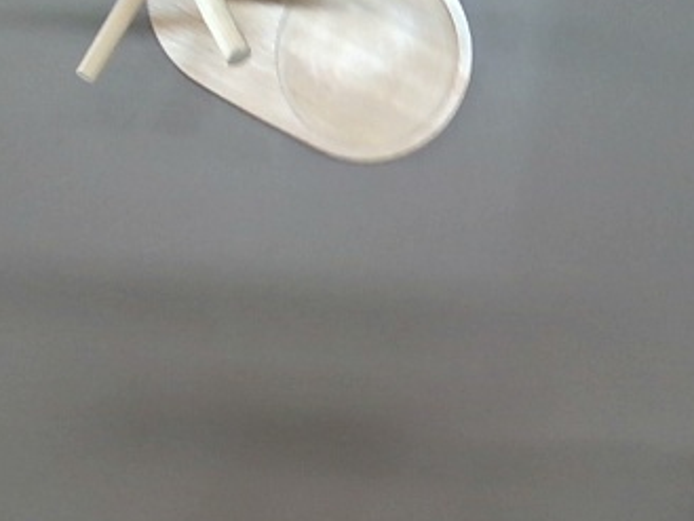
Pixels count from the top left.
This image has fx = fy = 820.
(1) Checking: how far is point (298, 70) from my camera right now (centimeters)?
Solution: 53.9 cm
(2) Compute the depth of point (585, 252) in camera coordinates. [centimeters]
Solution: 57.6 cm
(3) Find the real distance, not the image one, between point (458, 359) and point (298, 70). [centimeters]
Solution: 22.7 cm
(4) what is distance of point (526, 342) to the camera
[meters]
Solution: 0.584 m
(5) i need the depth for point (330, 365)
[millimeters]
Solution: 578 mm
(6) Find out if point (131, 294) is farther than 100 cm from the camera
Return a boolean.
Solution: False
